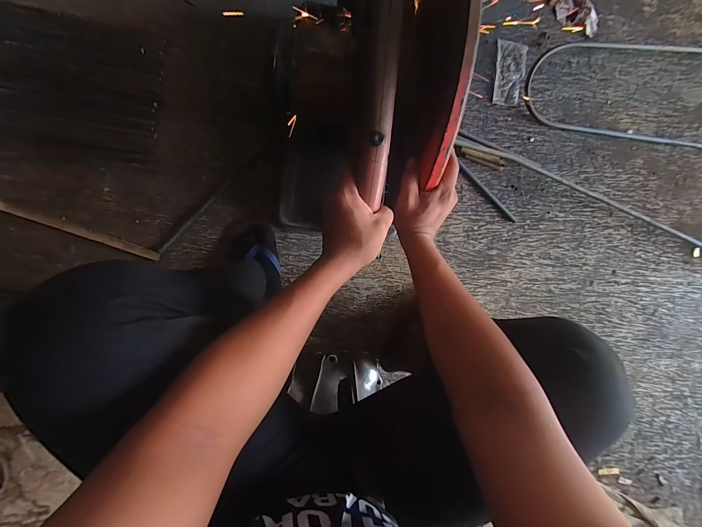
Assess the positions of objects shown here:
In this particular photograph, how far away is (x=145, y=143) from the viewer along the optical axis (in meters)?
0.619

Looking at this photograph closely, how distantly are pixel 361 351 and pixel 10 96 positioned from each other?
87.0cm

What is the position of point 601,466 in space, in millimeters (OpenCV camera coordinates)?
(692, 558, 828)

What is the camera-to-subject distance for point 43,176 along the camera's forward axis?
0.602 meters

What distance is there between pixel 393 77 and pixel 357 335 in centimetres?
53.6

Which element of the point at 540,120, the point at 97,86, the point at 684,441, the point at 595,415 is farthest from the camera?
the point at 684,441

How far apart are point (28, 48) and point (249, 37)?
0.410m

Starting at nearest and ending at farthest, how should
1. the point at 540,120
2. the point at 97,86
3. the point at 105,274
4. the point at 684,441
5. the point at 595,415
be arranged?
the point at 105,274 < the point at 595,415 < the point at 97,86 < the point at 540,120 < the point at 684,441

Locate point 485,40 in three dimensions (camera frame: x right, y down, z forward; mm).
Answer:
(315, -522, 703)

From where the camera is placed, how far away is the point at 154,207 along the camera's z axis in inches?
25.13

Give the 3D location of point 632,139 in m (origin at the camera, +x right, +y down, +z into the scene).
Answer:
(0.716, -0.316, 0.764)

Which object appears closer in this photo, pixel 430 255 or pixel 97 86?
pixel 430 255

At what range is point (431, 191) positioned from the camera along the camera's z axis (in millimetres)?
384

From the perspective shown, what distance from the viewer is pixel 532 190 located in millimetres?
747

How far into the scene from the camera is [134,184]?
62.8cm

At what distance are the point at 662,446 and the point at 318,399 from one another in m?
1.023

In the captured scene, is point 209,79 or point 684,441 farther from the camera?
point 684,441

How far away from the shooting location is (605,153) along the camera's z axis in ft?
2.486

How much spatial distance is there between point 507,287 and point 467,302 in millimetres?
522

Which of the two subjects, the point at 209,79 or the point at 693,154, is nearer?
the point at 209,79

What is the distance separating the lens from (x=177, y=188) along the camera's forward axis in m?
0.639

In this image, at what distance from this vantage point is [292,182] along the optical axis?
61.9 centimetres

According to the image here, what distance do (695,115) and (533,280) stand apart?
60.2 cm
